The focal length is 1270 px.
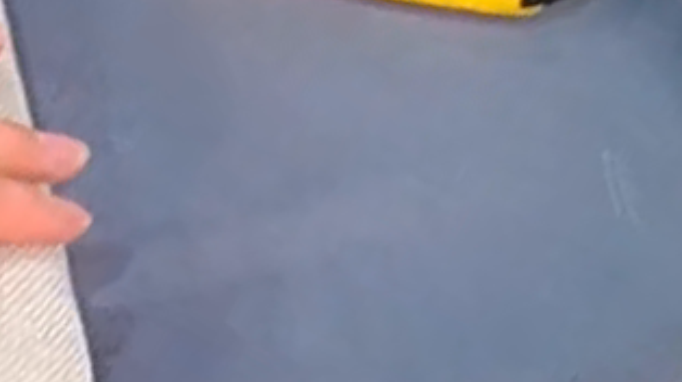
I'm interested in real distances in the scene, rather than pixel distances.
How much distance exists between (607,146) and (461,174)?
0.144 feet

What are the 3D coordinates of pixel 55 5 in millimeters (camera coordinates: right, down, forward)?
(-95, -62, 416)

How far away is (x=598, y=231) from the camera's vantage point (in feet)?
1.200

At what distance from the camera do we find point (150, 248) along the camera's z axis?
35.9cm

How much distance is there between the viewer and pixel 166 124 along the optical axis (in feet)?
1.277

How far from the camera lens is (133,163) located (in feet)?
1.243

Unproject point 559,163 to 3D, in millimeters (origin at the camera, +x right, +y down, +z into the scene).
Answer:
(64, -8, 378)

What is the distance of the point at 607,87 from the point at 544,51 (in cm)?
2.3

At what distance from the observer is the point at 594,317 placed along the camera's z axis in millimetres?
355

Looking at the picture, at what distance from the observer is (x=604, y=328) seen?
1.164 ft

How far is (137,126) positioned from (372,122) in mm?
72

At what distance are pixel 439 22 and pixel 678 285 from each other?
0.113 m

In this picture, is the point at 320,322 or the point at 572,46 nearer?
the point at 320,322

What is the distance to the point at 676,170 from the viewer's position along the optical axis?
1.233ft

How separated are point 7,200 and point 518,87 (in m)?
0.168

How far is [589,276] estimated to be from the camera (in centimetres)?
36.0

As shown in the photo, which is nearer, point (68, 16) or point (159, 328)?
point (159, 328)

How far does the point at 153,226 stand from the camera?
36.4cm

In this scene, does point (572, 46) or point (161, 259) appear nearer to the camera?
point (161, 259)

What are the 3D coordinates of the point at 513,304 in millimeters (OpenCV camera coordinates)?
(48, 31, 355)

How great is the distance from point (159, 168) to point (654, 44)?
16.0cm
